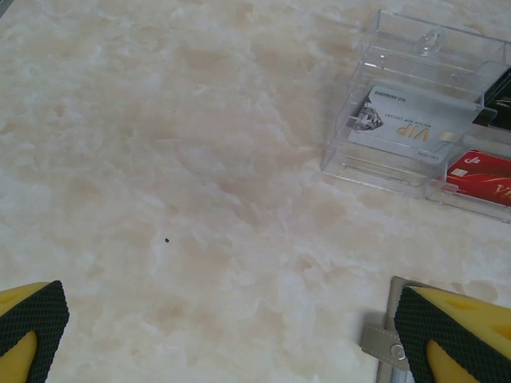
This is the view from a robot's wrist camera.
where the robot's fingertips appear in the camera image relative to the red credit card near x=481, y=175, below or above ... Below.
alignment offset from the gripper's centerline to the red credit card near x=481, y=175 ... Right by 21.4 cm / down by 5.2 cm.
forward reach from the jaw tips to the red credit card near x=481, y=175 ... 19.3 cm.
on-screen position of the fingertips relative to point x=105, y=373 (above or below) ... Above.
